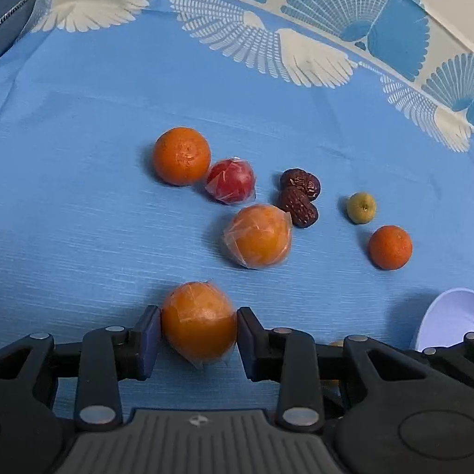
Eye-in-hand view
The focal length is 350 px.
### From the camera's view, a person staring at the wrapped red fruit located at (231,181) hears 'look at the small green fruit located at (361,208)'. Which way do they turn, left or right?
right

### Would the small green fruit located at (361,208) have to move leftward in the picture to reach its centre?
yes

### After swapping the positions of the small orange located at (391,246) and the wrapped red fruit located at (231,181) in an editor, which side of the wrapped red fruit located at (231,181) is the small orange located at (391,246) on, left or right?
left

### Laying a cloth over one half of the frame, left or right, which half leaves the small orange located at (391,246) covered?
right

